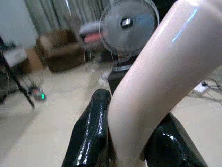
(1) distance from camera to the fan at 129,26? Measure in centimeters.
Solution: 93.2 cm.
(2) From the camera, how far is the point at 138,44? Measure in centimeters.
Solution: 95.6 cm.
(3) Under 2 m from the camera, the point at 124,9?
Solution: Yes.
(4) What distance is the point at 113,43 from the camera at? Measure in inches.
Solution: 38.9 in.
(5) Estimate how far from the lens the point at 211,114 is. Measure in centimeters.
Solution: 84.6 cm.
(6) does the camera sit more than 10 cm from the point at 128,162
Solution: No.
